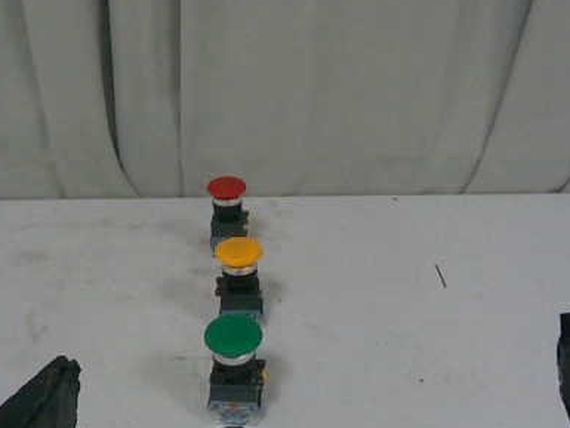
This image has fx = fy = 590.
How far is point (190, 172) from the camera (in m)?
0.673
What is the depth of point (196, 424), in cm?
41.3
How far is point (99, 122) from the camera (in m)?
0.629
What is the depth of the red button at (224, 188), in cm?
57.4
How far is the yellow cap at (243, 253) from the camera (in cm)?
46.4
